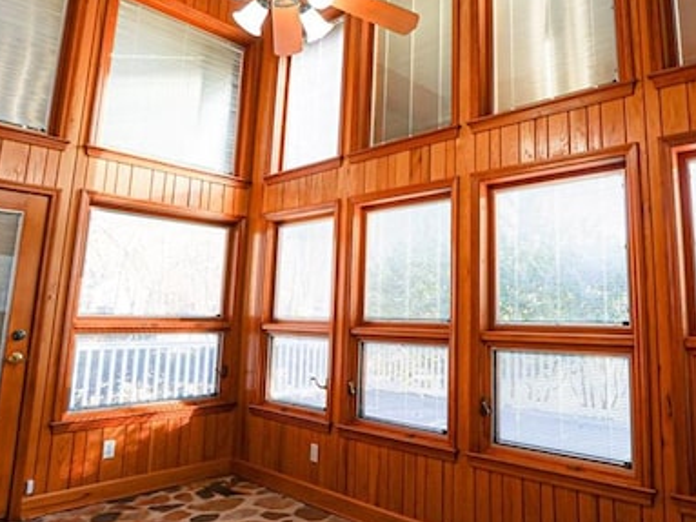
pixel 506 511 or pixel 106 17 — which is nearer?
pixel 506 511

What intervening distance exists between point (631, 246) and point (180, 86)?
3765 mm

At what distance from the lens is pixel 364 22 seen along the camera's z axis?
397 centimetres

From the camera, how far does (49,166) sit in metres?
4.03

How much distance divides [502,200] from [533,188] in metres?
0.21

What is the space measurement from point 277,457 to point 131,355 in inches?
50.5

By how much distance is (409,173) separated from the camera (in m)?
3.52

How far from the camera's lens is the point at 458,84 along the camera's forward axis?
3.29 m

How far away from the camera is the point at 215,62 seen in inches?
191

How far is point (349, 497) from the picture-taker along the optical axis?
3.66 m

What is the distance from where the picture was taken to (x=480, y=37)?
10.6 feet

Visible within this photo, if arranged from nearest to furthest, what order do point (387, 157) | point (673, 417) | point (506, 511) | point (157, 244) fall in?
point (673, 417) → point (506, 511) → point (387, 157) → point (157, 244)

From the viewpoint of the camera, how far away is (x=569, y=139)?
106 inches

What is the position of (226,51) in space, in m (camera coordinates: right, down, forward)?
(-1.03, -1.85, 4.92)

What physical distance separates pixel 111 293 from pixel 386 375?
206 cm

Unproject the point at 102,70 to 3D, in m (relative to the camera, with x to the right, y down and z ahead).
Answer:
(-1.73, -1.40, 4.22)

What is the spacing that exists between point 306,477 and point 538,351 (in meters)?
2.04

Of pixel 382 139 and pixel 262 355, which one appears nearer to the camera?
pixel 382 139

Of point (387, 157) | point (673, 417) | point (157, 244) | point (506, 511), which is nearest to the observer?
point (673, 417)

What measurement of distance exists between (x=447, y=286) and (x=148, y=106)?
2799mm

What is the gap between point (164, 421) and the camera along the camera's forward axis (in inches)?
172

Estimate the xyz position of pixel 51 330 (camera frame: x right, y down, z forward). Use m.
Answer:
(-1.87, 0.43, 3.97)

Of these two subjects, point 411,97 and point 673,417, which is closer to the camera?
point 673,417
